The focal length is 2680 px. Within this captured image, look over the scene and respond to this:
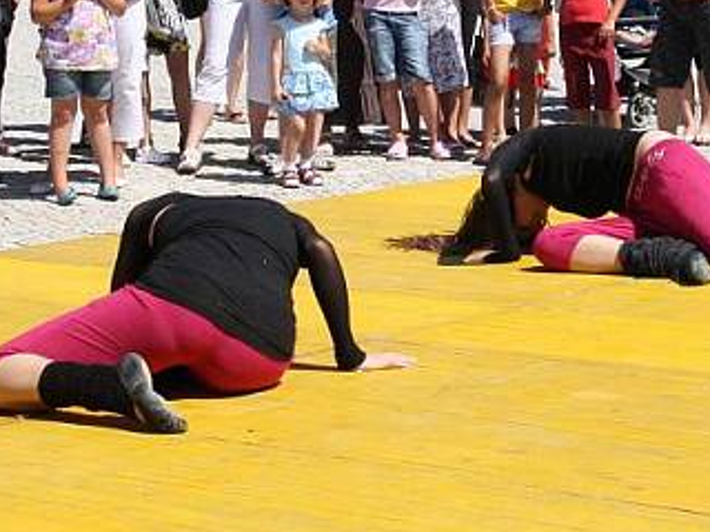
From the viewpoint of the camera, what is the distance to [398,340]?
8.23 metres

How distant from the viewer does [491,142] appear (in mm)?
14895

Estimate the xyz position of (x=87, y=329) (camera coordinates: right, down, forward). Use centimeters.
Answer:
(-72, 17, 721)

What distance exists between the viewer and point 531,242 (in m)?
9.80

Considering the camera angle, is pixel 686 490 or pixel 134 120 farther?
pixel 134 120

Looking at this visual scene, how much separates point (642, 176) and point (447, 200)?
2716 mm

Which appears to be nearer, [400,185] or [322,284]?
[322,284]

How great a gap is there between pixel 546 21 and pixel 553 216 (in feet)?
13.6

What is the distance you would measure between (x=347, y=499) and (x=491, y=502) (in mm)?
330

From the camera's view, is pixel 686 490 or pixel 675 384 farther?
pixel 675 384

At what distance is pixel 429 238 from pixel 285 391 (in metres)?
3.18

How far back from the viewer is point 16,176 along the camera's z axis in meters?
14.9

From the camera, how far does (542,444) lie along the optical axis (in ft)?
21.8

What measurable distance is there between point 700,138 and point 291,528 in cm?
965

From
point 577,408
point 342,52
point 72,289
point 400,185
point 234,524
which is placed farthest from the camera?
point 342,52

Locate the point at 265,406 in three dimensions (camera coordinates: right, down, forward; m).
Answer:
(-0.24, 0.38, 7.19)

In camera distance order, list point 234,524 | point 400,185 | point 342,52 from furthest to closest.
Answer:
point 342,52, point 400,185, point 234,524

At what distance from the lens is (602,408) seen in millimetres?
7047

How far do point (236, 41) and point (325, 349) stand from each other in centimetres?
750

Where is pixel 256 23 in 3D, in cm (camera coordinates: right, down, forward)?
(-55, -134, 1479)

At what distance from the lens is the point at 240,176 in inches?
572

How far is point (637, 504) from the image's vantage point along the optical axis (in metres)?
5.94

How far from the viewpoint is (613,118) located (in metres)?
14.8
